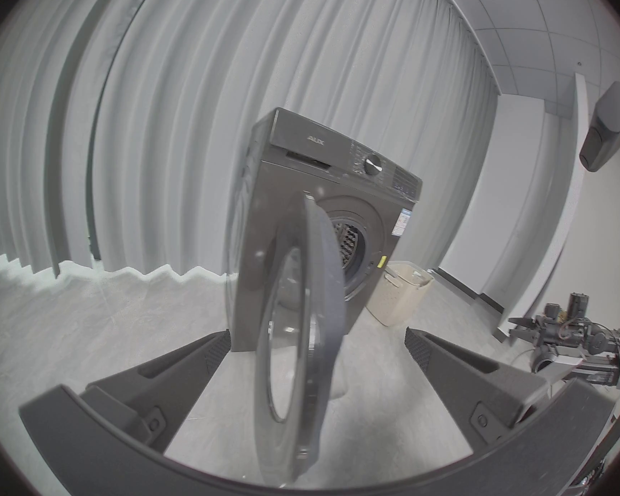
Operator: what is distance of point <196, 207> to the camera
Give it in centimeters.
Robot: 84.1 centimeters.
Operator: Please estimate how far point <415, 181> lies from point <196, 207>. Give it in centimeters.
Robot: 98.8 centimeters.
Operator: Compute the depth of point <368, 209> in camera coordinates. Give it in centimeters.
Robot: 58.6 centimeters.
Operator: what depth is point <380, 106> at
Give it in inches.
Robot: 36.8 inches.
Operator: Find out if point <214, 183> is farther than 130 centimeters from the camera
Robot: No.
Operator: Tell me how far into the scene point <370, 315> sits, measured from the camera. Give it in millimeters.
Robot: 1188 millimeters.
